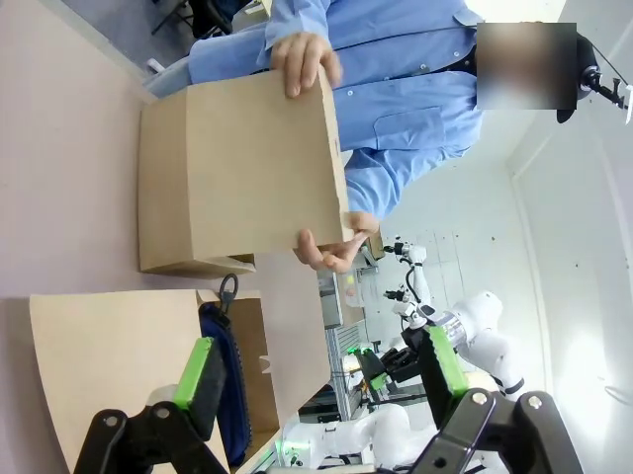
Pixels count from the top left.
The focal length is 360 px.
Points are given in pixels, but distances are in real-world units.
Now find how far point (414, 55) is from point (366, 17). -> About 10.8 centimeters.
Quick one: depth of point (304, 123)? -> Approximately 40.8 centimeters.
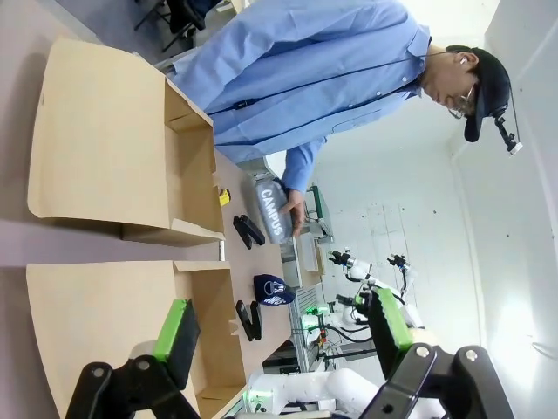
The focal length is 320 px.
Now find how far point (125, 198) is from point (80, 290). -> About 11.4 centimeters.
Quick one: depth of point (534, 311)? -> Approximately 219.1 centimeters.
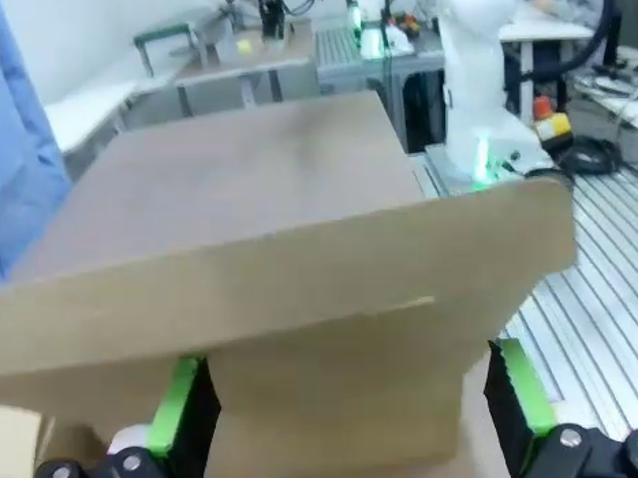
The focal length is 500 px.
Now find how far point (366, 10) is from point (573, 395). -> About 182.3 centimeters.
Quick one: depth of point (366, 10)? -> Approximately 191.8 centimeters.
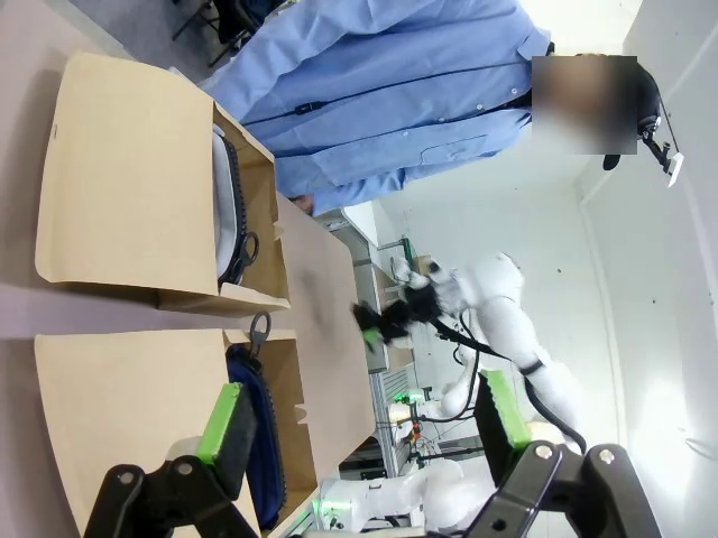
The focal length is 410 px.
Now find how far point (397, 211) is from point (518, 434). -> About 401.9 centimeters.
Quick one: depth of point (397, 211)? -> Approximately 404.5 centimeters.
